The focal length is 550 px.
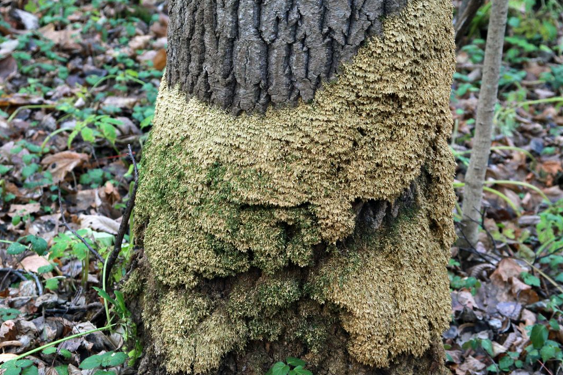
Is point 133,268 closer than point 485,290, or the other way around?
point 133,268

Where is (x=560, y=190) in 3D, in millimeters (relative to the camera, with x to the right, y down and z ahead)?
(1929, 22, 3713)

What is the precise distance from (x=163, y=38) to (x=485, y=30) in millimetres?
3126

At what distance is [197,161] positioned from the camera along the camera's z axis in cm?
185

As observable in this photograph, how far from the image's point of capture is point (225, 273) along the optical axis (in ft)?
6.00

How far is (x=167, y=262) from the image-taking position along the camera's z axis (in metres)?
1.90

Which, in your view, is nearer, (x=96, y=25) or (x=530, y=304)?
(x=530, y=304)

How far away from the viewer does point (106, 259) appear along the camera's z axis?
2.47 metres

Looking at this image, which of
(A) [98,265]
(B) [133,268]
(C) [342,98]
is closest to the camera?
(C) [342,98]

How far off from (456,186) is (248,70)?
6.68 feet

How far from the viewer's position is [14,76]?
13.5 feet

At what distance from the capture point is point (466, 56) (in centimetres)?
498

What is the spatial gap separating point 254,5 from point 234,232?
0.72 metres

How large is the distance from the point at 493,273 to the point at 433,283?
3.52ft

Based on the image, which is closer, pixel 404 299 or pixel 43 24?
pixel 404 299

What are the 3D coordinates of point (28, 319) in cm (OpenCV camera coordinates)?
(-101, 53, 226)

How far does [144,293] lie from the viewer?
2.05 m

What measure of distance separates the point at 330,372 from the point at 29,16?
4287 mm

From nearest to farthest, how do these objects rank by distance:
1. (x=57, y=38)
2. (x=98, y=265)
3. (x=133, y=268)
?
1. (x=133, y=268)
2. (x=98, y=265)
3. (x=57, y=38)

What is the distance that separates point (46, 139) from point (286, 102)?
7.14 feet

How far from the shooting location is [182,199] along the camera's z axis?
1.88 m

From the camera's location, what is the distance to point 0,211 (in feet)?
9.75

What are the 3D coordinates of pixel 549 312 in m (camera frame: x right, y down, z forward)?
(1.35, 0.63, 2.74)
